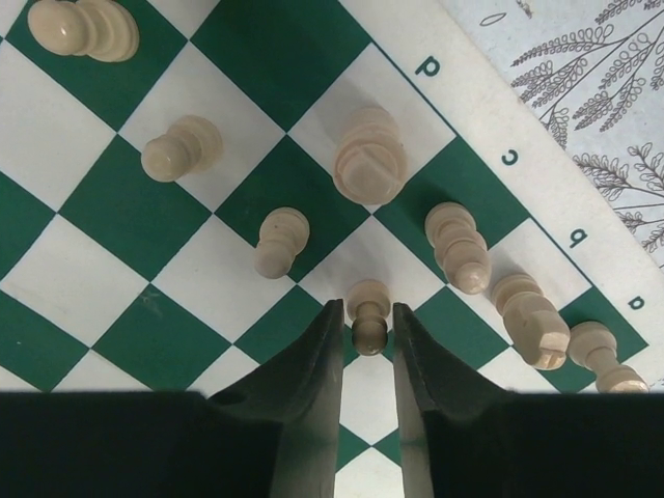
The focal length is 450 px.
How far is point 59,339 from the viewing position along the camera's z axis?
0.583 ft

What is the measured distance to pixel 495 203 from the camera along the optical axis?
141 millimetres

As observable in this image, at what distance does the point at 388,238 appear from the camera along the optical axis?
0.490ft

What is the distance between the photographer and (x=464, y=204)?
14.2 cm

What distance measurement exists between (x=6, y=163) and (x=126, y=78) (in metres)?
0.050

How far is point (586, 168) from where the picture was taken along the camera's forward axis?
0.135 metres

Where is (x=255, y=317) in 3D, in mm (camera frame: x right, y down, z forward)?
(-27, 25, 167)

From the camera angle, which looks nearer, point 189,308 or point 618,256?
point 618,256

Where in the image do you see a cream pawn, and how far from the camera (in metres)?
[368,300], 0.150 metres

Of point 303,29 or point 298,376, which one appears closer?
point 298,376

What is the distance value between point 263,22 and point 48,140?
0.077m

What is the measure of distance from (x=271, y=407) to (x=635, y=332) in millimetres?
151

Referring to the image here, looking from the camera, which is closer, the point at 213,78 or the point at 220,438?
the point at 220,438

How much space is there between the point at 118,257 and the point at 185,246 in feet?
0.080

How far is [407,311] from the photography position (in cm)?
12.6

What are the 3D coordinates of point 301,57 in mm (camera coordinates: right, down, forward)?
(-8, -55, 130)

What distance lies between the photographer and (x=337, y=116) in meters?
0.135

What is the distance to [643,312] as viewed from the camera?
15.1 centimetres
